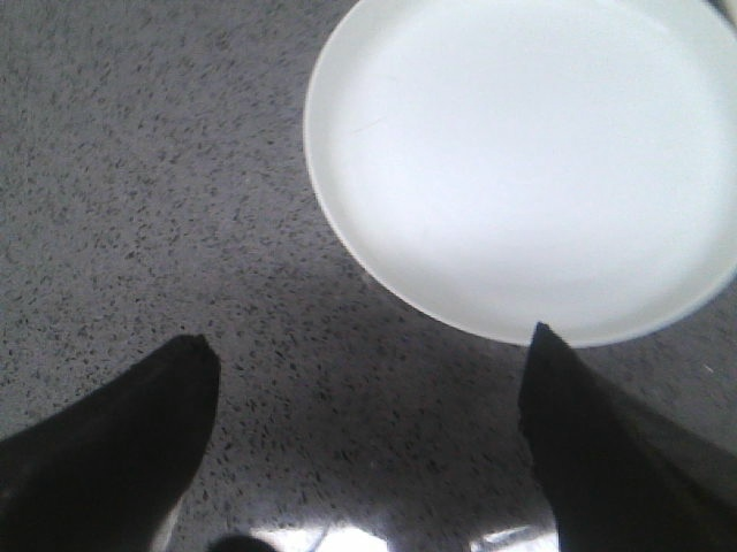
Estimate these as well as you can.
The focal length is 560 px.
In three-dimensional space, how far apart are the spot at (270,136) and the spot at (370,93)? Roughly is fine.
5 cm

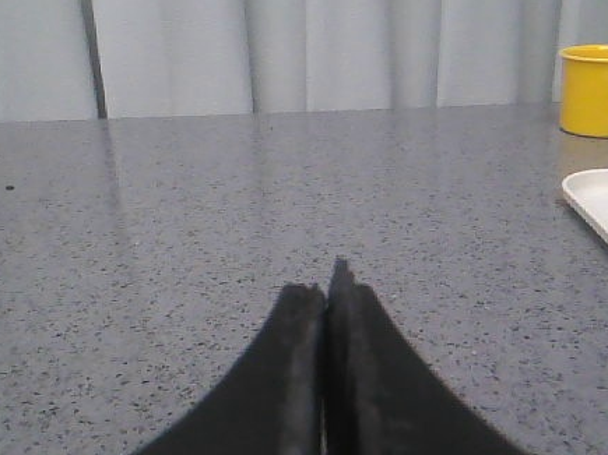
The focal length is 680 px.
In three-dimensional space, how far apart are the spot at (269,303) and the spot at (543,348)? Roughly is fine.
13 cm

